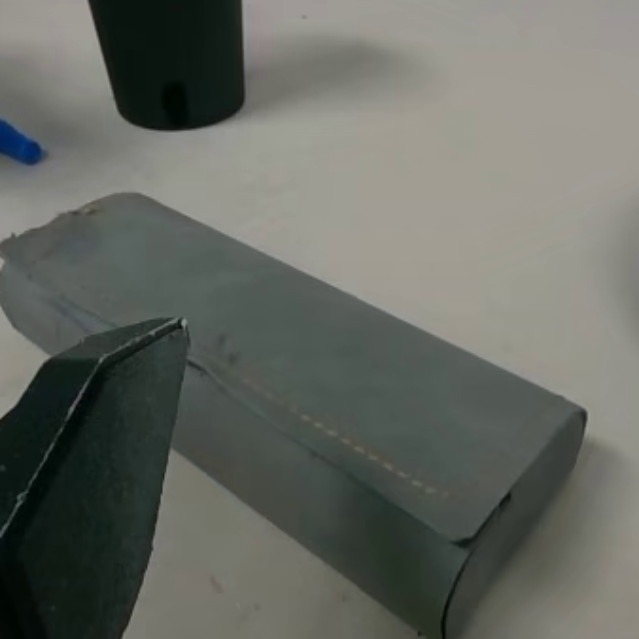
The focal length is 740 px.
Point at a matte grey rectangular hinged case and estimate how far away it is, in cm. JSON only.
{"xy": [301, 396], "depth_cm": 15.4}
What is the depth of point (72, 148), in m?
0.312
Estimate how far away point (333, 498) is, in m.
0.144
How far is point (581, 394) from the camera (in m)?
0.191
